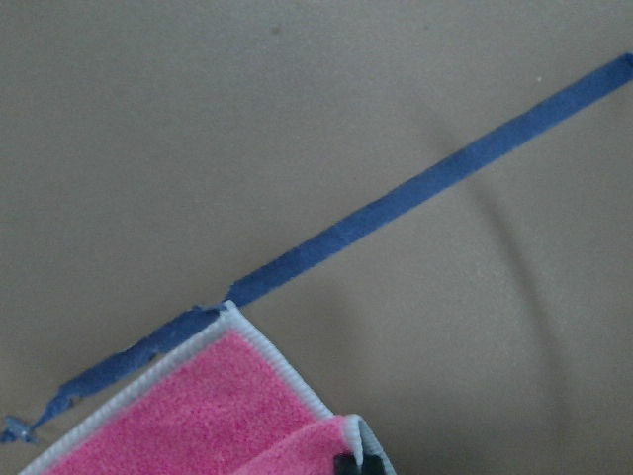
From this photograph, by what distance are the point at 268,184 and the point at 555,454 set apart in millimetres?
159

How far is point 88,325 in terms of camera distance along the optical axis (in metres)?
0.179

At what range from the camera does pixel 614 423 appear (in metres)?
0.184

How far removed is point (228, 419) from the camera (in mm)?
183

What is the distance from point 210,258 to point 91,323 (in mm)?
53

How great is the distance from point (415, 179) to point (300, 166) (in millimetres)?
44

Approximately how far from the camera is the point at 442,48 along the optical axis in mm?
168

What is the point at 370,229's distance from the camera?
0.175 m

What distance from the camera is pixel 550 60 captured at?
0.554 ft

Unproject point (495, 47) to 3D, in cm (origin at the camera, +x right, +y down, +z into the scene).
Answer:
(6.5, -6.9, 16.8)

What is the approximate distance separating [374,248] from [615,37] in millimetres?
118

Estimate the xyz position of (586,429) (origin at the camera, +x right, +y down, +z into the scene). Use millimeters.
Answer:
(109, 79, 185)

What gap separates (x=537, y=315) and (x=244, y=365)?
0.383 ft

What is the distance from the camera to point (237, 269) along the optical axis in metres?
0.177

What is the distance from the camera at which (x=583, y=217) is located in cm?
17.5

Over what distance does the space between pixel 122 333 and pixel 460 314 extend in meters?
0.133

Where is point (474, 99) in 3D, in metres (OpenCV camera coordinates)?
(0.058, -0.051, 0.170)

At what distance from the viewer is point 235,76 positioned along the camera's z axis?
0.169 metres
